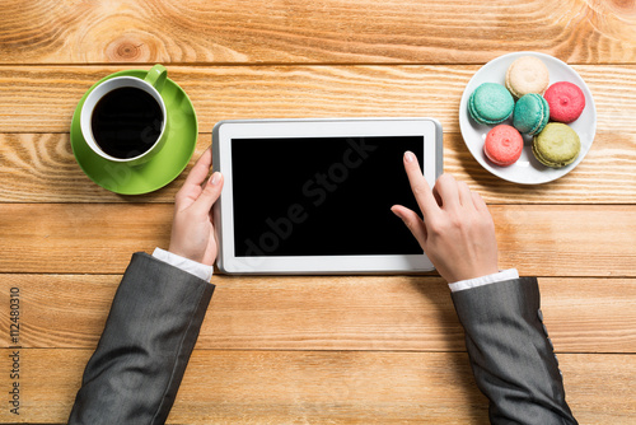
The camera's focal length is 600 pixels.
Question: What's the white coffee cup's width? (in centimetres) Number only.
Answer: 9.5

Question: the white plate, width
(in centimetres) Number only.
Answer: 15.9

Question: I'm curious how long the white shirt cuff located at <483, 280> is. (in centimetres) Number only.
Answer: 7.9

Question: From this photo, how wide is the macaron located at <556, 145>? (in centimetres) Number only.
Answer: 5.4

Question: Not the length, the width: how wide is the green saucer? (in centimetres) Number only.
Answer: 14.4

